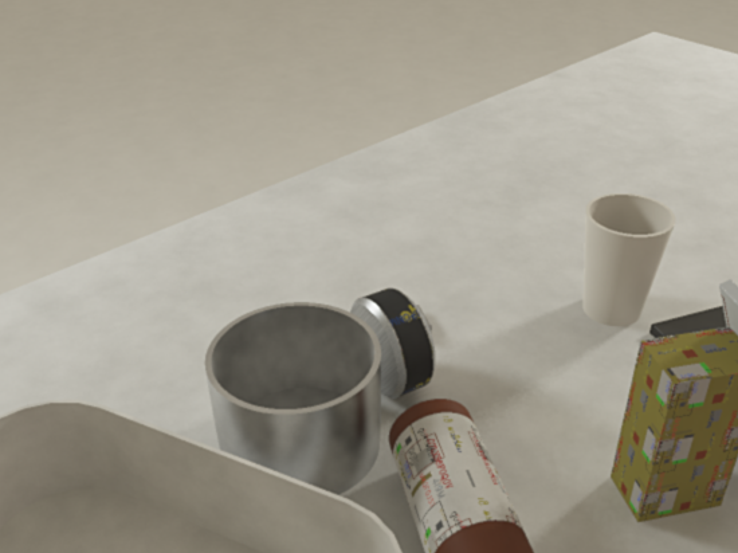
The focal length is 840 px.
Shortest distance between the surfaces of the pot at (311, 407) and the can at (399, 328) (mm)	16
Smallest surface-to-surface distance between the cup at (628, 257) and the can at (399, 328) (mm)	176
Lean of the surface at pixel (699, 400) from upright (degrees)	0
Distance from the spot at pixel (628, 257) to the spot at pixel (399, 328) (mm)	216
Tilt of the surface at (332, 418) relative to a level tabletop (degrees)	90
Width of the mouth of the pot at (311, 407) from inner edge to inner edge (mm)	115
